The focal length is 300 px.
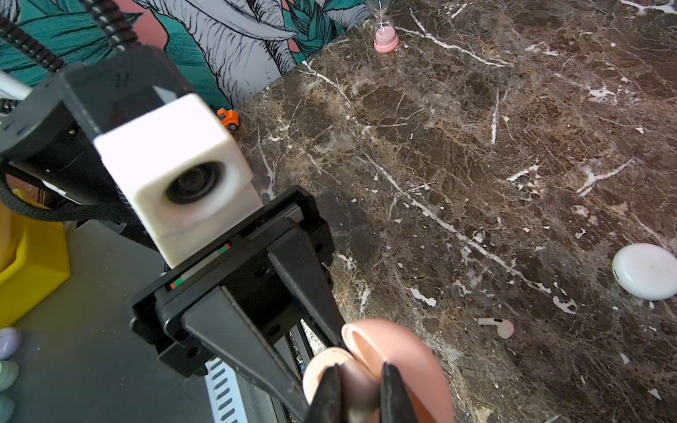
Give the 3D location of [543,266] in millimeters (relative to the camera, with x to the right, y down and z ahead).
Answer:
(217, 54, 299)

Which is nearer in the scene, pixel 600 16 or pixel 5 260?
pixel 600 16

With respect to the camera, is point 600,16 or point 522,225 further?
point 600,16

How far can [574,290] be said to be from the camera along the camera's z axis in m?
0.28

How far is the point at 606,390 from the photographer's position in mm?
243

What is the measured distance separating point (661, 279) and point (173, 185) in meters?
0.38

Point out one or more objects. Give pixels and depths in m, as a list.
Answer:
- pink hourglass (380, 13): 0.480 m

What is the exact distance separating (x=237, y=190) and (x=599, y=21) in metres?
0.56

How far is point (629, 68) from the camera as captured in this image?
35.7 cm

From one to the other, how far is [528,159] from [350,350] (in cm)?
35.3

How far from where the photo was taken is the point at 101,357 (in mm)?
433

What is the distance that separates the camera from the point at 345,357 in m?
0.11

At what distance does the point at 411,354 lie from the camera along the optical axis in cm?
9.9

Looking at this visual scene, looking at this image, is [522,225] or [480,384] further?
[522,225]

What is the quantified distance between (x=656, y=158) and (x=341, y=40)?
19.84 inches

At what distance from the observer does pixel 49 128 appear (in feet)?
0.47

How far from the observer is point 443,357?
296 millimetres

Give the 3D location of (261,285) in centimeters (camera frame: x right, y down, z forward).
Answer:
(-3.9, 3.6, 15.6)
